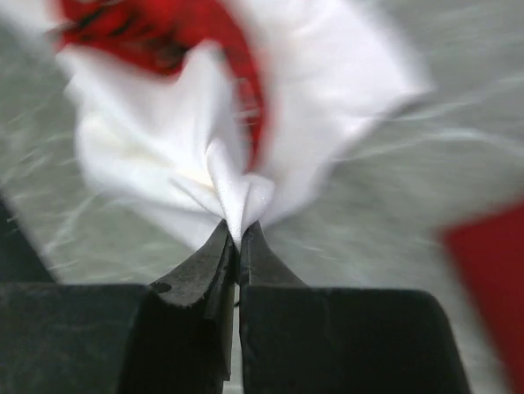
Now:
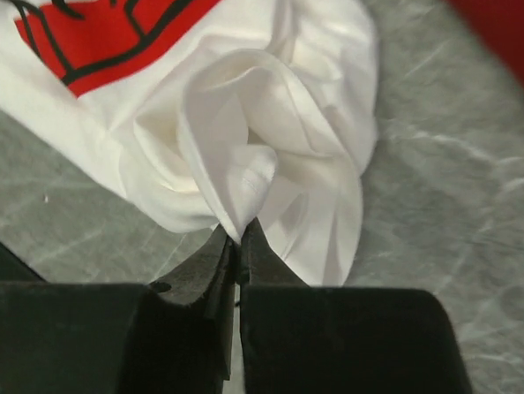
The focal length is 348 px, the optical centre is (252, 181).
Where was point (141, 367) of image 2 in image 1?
on the gripper
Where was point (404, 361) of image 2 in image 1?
on the gripper
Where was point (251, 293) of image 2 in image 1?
on the gripper
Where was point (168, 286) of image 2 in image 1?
on the gripper
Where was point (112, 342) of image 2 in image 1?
on the gripper
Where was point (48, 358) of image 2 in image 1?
on the gripper
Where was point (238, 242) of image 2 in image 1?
on the gripper
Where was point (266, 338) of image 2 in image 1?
on the gripper
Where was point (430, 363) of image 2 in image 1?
on the gripper
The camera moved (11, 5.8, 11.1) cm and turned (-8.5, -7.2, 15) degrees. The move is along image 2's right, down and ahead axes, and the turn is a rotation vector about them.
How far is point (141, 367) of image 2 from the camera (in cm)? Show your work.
Same point in image 1: it moves with the camera, so can't triangulate
Depth by eye ≈ 3.3 cm
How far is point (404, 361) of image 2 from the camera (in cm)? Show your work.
Same point in image 1: it moves with the camera, so can't triangulate
Depth by eye ≈ 2.9 cm
